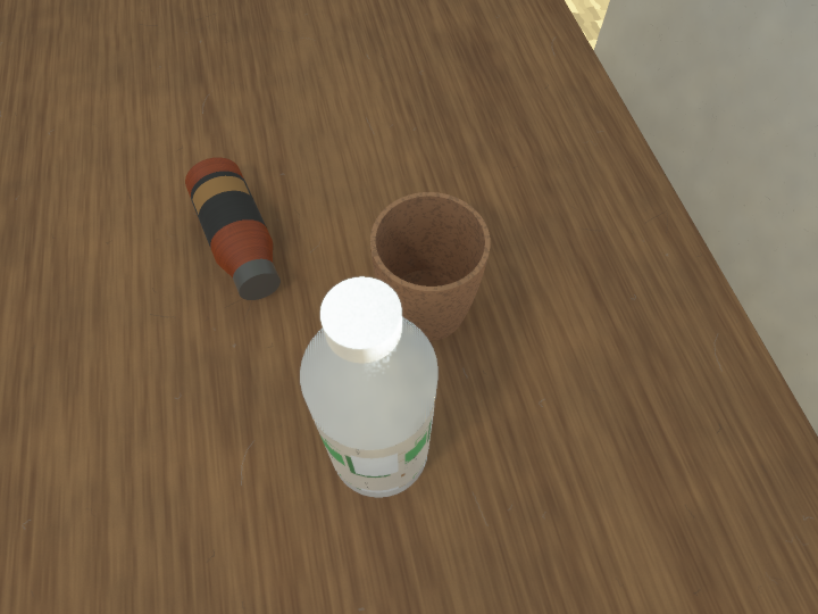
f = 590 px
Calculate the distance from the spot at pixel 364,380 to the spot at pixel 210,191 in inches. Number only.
10.1
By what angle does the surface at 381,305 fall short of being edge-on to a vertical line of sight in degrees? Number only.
90
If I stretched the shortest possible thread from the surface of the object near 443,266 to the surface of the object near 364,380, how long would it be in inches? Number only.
1.6
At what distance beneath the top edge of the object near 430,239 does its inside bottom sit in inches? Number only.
3.1
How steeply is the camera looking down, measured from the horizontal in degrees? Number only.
61
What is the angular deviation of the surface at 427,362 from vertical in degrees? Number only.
26
